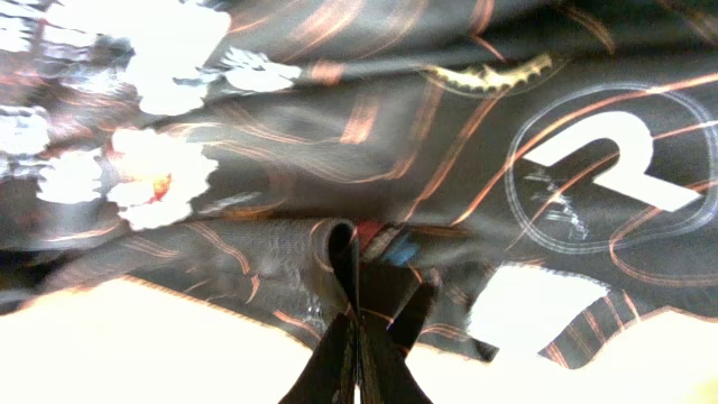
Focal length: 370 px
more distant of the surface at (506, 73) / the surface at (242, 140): surface at (242, 140)
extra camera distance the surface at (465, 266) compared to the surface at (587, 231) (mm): 34
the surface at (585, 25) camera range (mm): 87
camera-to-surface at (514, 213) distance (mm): 101
